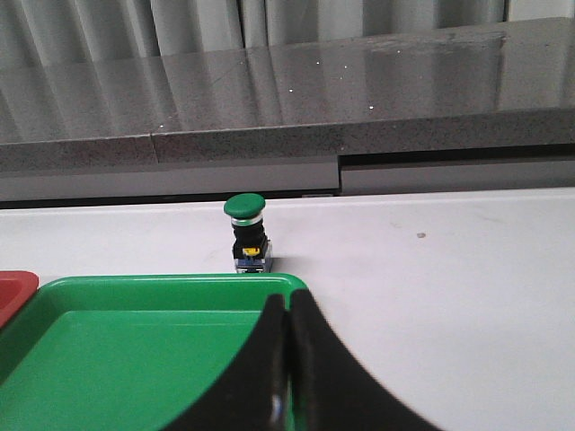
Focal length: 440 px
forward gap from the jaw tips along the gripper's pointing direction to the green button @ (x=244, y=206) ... 27.4 cm.
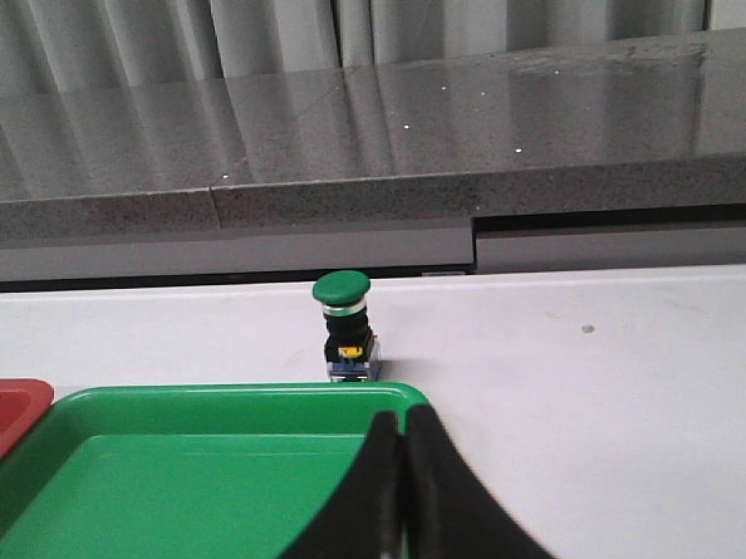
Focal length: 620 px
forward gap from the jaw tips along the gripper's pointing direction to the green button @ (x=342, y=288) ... 27.2 cm.
